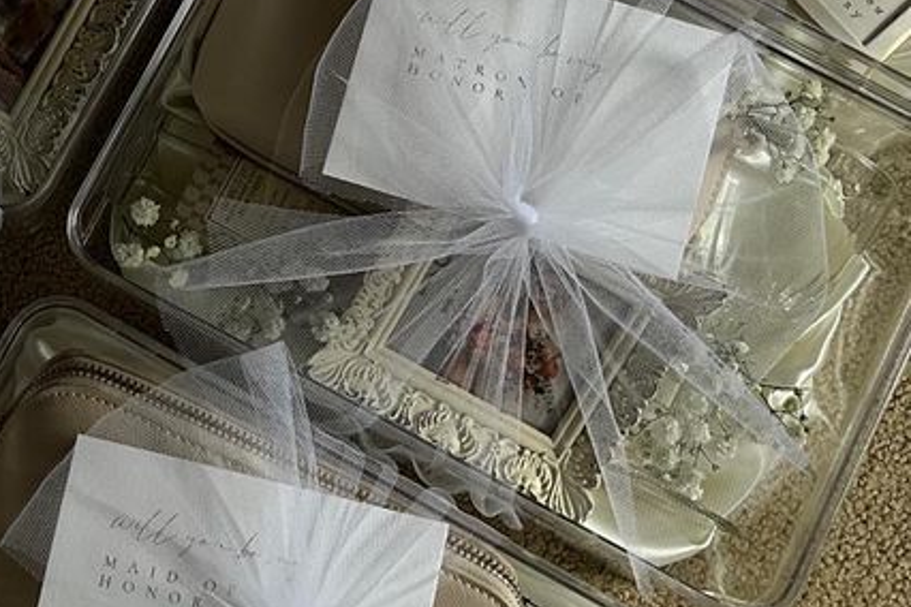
Q: Can you estimate how far the tulle ribbon located at (559, 248) is from the white card located at (225, 590)? No need to be exact.
A: Around 18 centimetres, point to point.
Q: How far into the scene is the beige makeup pouch located at (302, 5), counting from the camera? No need to be exact.
A: Looks like 106 centimetres.
